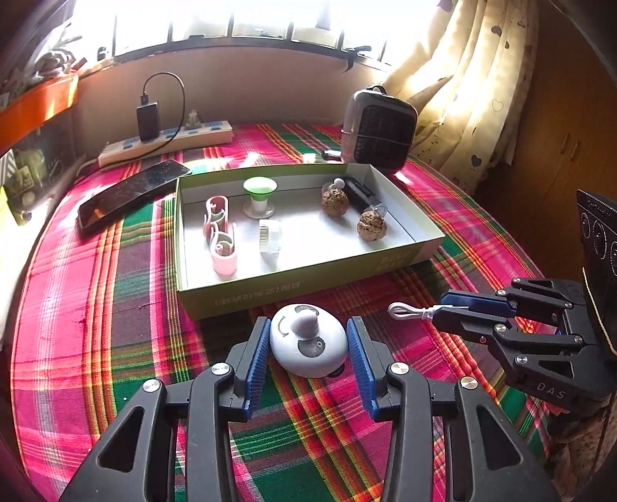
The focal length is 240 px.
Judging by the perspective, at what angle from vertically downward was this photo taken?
about 46 degrees
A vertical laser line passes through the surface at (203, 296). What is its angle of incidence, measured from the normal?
about 88 degrees
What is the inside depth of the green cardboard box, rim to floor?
about 0.04 m
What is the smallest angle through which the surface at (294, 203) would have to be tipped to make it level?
about 2 degrees
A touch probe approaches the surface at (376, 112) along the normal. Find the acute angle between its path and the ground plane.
about 6 degrees
